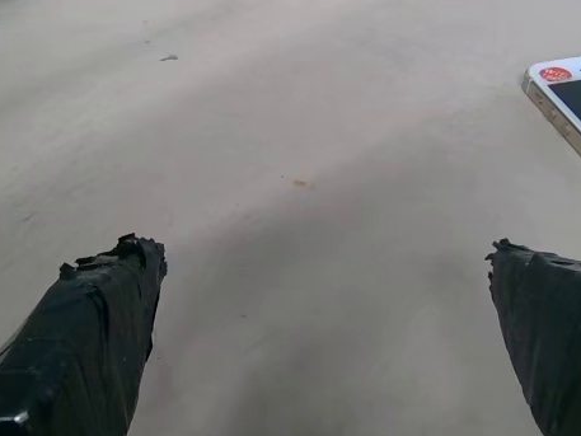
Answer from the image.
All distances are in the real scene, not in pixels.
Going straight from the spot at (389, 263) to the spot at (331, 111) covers 0.078 m.
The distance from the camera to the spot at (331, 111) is 0.194 m.
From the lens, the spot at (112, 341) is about 0.074 m away.
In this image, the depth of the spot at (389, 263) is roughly 0.139 m.
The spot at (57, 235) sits 0.163 m from the camera.
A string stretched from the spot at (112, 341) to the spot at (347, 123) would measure 0.134 m.
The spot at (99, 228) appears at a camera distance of 0.162 m.
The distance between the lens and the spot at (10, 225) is 0.169 m.
